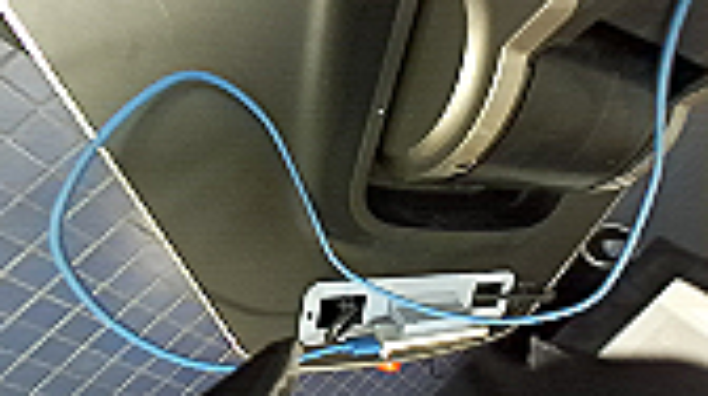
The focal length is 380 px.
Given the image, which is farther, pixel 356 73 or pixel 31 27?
pixel 356 73

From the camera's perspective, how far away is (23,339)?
552 millimetres

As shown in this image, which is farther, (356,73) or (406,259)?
(406,259)

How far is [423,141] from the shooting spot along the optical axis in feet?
0.659

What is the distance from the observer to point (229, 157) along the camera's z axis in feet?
0.735

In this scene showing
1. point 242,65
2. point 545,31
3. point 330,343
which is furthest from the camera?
point 330,343

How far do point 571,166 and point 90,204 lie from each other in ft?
1.829

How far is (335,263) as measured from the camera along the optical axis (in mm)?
259

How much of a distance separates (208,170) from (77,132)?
1.202ft

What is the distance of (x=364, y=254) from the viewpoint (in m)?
0.290

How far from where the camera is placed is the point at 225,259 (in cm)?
24.6

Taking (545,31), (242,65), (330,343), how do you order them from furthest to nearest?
(330,343), (242,65), (545,31)

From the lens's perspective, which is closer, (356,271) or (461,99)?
(461,99)

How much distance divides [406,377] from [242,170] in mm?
868

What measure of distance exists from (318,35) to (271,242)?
0.134m

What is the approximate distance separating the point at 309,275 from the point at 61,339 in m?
0.529

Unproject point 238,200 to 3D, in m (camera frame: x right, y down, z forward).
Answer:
(-0.069, -0.005, 0.235)

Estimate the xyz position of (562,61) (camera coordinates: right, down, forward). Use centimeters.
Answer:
(10.4, -7.2, 18.3)

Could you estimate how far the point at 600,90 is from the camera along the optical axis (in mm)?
200

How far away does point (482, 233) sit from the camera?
0.989 feet

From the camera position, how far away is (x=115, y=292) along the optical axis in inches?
22.60

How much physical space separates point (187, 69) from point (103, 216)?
416mm

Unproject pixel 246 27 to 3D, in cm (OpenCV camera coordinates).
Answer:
(-5.6, -9.9, 20.6)
